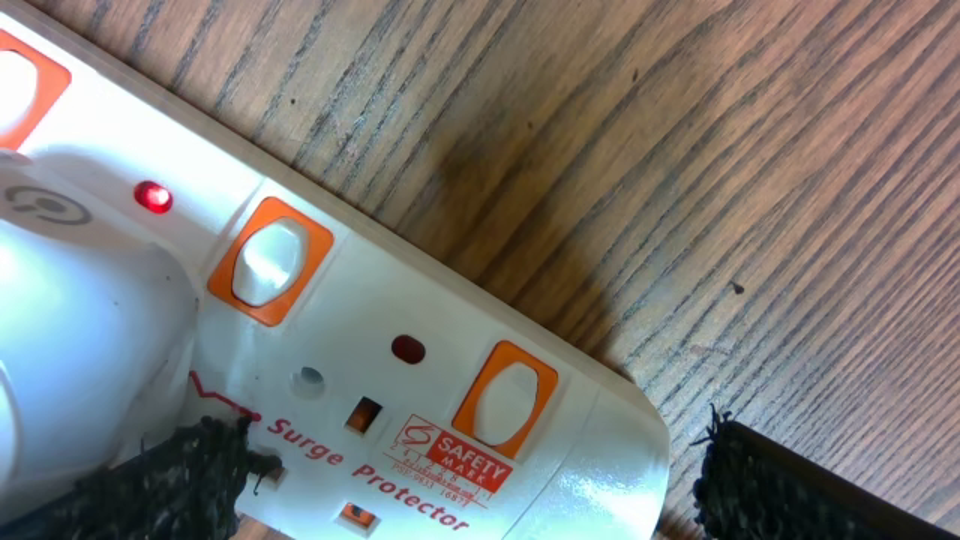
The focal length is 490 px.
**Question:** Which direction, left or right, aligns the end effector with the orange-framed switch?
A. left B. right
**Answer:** A.

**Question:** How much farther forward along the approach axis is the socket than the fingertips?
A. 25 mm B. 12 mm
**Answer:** B.

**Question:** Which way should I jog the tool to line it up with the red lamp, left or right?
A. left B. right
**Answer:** A.

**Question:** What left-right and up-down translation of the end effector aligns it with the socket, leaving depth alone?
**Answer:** left: 5 mm, then up: 12 mm

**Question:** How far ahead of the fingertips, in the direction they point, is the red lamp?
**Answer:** 15 mm

